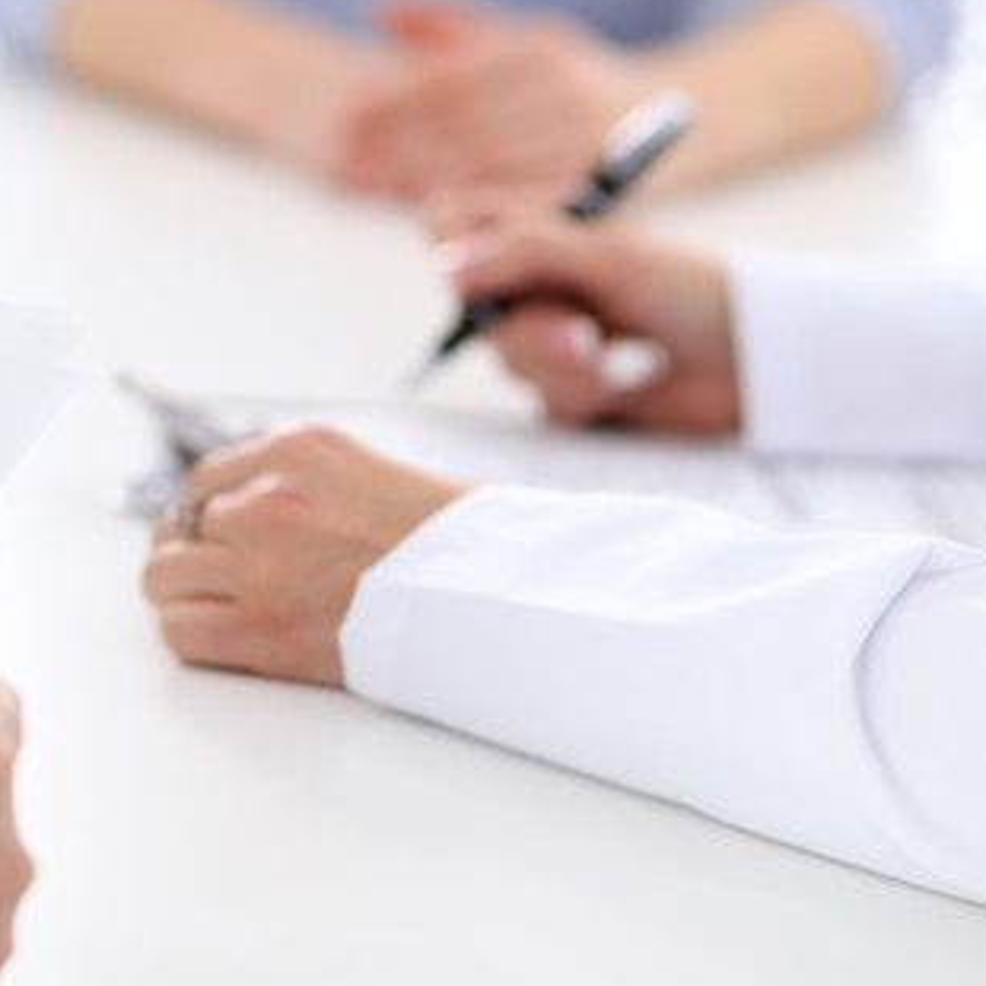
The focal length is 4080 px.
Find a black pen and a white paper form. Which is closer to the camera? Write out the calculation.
Black pen: at (583, 201), depth ~ 126.8 cm
White paper form: at (780, 481), depth ~ 113.0 cm
Compare the depths: 113.0 < 126.8
Closer to the camera: white paper form
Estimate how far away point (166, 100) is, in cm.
146.9
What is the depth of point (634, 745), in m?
0.940
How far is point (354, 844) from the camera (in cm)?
91.5
